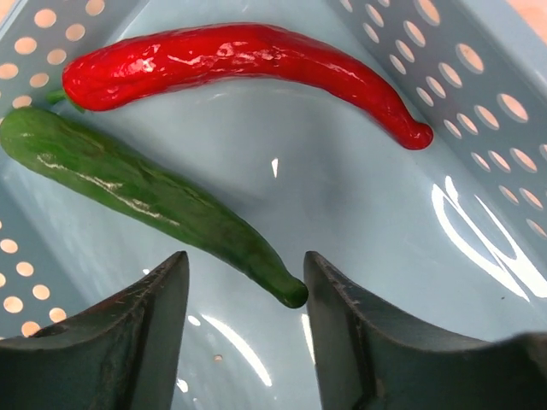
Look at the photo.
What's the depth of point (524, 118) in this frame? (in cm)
Maybe 8.5cm.
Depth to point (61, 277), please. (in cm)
The camera is 19.2cm from point (61, 277).
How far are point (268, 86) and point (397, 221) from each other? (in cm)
They're about 8.1cm apart.
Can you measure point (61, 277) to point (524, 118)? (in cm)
It comes to 21.0cm.
